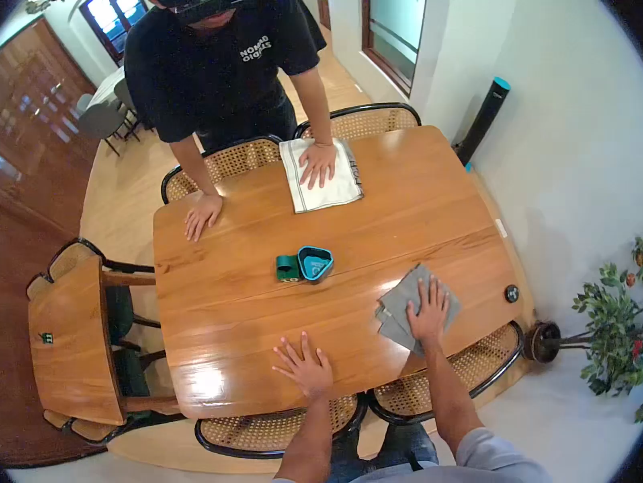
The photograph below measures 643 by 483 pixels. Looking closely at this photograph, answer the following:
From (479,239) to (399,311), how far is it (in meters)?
0.362

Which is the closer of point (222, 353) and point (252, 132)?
point (222, 353)

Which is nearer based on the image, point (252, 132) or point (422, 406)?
point (422, 406)

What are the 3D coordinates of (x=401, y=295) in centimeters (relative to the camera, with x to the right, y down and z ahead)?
(22.2, 14.8, 64.8)

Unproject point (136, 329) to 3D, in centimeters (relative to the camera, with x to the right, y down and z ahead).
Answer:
(-128.2, 61.1, 128.3)

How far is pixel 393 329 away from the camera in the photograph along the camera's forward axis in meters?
0.618

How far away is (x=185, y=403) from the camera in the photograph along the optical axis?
0.602m

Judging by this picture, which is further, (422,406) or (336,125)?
(336,125)

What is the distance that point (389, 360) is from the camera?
59.5cm

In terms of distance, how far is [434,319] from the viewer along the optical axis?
0.597m

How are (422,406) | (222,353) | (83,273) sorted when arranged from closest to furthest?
1. (422,406)
2. (222,353)
3. (83,273)

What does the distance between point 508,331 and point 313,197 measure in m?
0.777

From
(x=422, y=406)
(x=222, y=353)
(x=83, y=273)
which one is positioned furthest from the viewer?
(x=83, y=273)

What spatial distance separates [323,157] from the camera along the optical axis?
2.600 ft

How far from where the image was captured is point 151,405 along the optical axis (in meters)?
0.840

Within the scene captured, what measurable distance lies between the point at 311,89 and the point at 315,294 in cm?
57.4

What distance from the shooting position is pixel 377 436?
111.8cm

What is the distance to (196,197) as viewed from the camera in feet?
2.622

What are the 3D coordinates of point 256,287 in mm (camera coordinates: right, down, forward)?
(-186, 132, 685)

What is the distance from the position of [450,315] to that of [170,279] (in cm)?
88.2

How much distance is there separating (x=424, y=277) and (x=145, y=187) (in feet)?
7.462

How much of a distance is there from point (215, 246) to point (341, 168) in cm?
48.2

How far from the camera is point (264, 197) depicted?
787 millimetres
